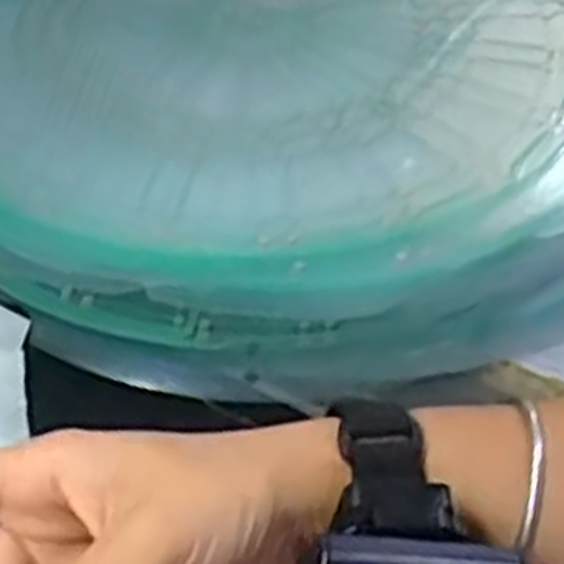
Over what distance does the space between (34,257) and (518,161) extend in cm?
20.3

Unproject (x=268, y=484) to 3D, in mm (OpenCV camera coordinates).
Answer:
(-4, 63, 354)

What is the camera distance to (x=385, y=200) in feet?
1.50

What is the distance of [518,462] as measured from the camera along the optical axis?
1.267ft

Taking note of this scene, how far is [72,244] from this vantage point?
447 millimetres

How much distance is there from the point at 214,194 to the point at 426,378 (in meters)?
0.12

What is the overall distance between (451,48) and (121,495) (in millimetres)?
285

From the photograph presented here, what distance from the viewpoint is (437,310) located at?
1.506 ft

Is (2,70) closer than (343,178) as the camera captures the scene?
No

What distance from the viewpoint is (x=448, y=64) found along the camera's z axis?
1.710ft

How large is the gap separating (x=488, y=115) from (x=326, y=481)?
21.3cm

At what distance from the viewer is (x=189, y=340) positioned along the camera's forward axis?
45.9 centimetres

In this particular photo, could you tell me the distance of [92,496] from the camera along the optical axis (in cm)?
35.0

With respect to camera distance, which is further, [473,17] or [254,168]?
[473,17]

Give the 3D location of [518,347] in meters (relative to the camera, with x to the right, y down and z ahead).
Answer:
(0.105, 0.029, 0.492)

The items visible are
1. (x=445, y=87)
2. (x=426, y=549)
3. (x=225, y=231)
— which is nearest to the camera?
(x=426, y=549)

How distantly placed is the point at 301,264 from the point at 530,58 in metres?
0.18

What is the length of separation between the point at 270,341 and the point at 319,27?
175mm

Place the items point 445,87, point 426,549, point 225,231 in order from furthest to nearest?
point 445,87 → point 225,231 → point 426,549

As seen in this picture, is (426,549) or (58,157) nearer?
(426,549)

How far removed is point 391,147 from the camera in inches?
18.83

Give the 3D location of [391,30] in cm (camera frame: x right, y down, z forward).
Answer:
(5.4, -12.5, 54.4)

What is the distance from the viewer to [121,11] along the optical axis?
0.55 metres
